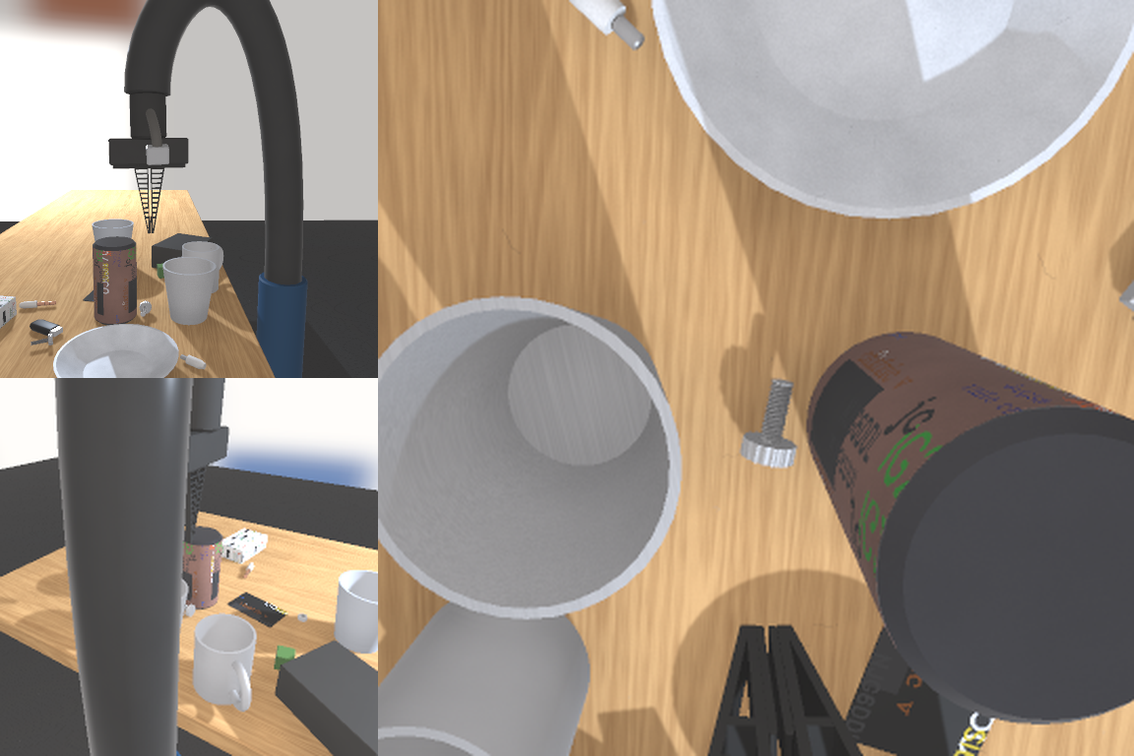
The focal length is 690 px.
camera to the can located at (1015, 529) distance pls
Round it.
about 13 cm
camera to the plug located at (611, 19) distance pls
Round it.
about 22 cm
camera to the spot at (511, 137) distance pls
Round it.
about 23 cm
